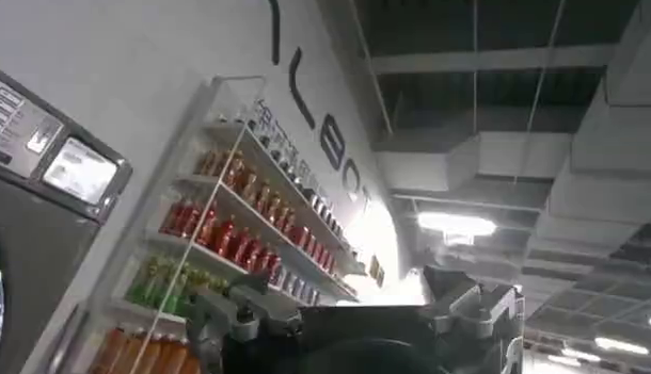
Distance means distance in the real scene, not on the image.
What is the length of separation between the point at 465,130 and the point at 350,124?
165.1 cm

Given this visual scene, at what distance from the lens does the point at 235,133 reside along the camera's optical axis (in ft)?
5.771

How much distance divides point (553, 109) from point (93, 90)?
4.689 meters

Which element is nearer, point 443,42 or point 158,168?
point 158,168

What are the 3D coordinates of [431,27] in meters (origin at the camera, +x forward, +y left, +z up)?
(3.884, -1.175, 1.766)

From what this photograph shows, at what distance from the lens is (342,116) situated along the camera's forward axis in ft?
12.841

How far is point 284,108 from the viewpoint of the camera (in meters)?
2.842

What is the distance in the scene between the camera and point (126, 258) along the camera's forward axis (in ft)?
5.164

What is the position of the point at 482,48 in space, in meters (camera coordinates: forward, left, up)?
(3.556, -1.603, 1.409)

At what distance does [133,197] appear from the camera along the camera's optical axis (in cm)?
167.8

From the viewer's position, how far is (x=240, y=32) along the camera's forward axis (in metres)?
2.294

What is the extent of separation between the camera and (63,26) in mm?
1367

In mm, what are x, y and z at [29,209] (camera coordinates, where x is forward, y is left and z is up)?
(535, 444, -34)

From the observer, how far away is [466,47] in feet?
11.821

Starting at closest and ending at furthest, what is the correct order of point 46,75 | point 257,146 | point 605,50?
point 46,75 < point 257,146 < point 605,50

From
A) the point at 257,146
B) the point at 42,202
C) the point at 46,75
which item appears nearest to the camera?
the point at 42,202

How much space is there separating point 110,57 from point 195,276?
42.14 inches

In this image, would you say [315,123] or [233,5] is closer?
[233,5]

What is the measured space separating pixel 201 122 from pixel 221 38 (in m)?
0.600

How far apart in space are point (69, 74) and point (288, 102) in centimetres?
166.6

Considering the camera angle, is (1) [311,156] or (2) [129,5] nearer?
(2) [129,5]

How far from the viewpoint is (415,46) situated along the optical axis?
152.29 inches

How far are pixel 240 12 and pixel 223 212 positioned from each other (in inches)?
51.53
